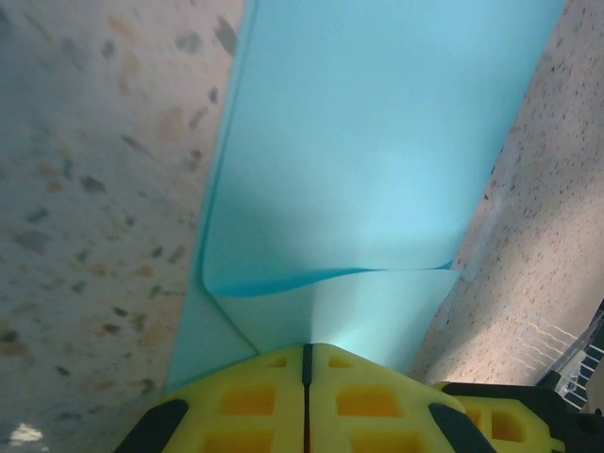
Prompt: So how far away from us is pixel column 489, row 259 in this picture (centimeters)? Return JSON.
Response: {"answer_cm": 15.4}

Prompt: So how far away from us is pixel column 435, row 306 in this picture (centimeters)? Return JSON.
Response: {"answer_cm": 13.5}

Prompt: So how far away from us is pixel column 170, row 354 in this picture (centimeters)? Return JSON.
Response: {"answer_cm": 6.8}

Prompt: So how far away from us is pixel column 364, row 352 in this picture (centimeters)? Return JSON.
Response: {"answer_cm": 11.4}

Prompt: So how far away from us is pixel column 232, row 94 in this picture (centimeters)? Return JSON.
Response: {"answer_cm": 5.7}

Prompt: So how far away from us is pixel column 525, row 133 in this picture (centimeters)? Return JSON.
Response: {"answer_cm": 13.0}

